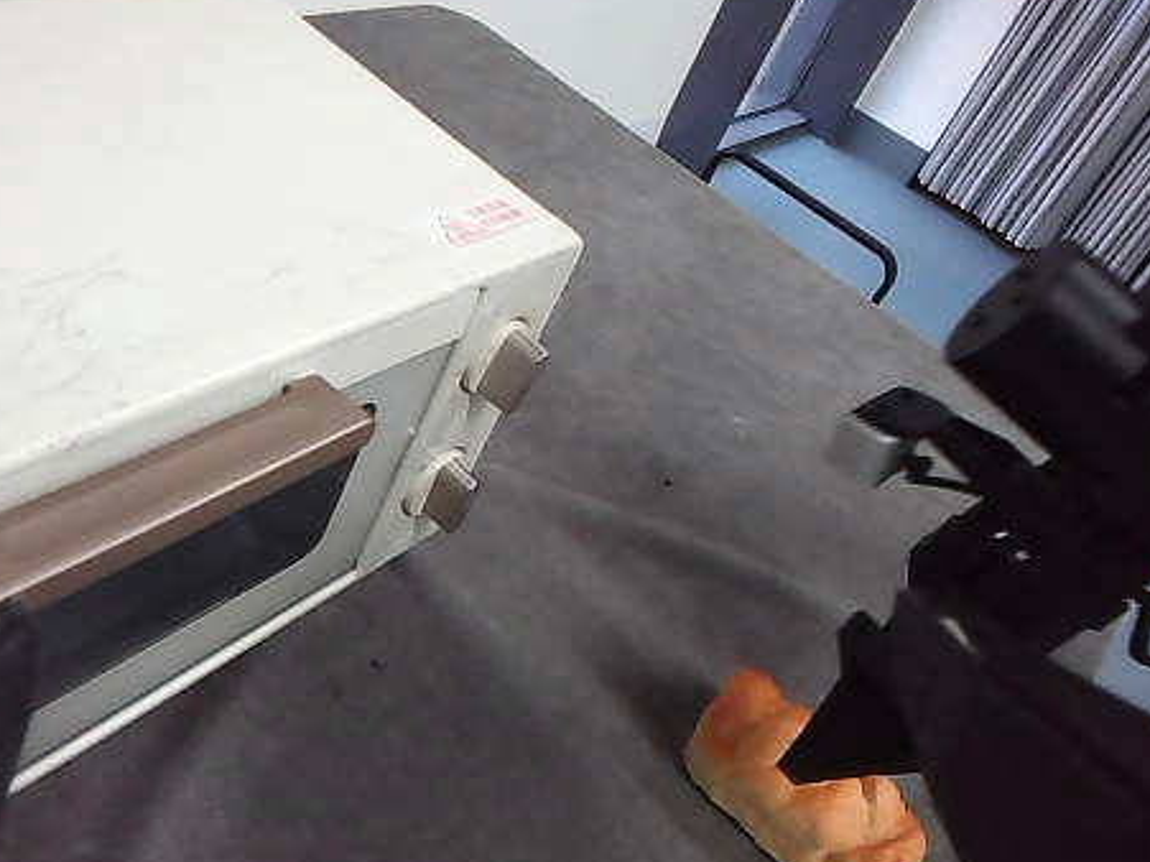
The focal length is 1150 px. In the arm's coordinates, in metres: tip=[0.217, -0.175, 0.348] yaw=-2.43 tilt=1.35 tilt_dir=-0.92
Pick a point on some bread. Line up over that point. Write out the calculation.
Bread: at (799, 796)
Spot straight below the gripper: below the picture
Offset right in the picture ≈ 0.226 m
Offset up in the picture ≈ 0.221 m
Picture right, in the arm's axes = (cos(yaw), sin(yaw)) = (cos(-2.43), sin(-2.43)) = (-0.757, -0.653)
Picture up, in the arm's axes = (-sin(yaw), cos(yaw)) = (0.653, -0.757)
Move = offset right × picture right + offset up × picture up = 0.226 × (-0.757, -0.653) + 0.221 × (0.653, -0.757) = (-0.027, -0.315) m
Target = tip + move = (0.217, -0.175) + (-0.027, -0.315) = (0.190, -0.490) m
Distance to move = √((-0.027)² + (-0.315)²) = 0.316 m
Lined up before moving (within 0.02 m)? 0.316 ≥ 0.02, so no
